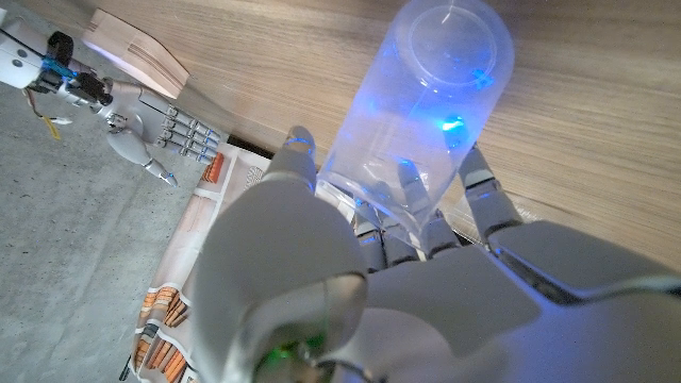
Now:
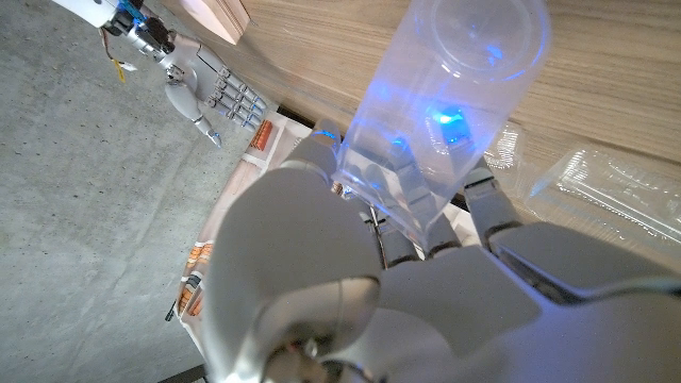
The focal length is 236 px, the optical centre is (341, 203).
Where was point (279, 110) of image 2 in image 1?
[230, 140]
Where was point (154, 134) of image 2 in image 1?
[89, 180]
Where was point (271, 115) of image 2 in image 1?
[222, 147]
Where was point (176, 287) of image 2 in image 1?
[129, 340]
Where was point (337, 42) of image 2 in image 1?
[276, 101]
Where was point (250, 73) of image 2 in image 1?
[198, 111]
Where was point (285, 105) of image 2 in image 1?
[236, 136]
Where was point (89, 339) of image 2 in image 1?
out of view
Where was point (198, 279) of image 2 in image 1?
[155, 327]
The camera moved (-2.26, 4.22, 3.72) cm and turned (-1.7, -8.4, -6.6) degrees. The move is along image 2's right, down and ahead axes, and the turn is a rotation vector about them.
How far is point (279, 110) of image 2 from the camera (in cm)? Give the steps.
Match in image 1: (230, 140)
Lens distortion: small, but non-square pixels can throw off triangulation
Estimated depth ≈ 101.2 cm
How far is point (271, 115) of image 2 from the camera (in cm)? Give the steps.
Match in image 1: (222, 147)
Lens distortion: small, but non-square pixels can throw off triangulation
Estimated depth ≈ 91.5 cm
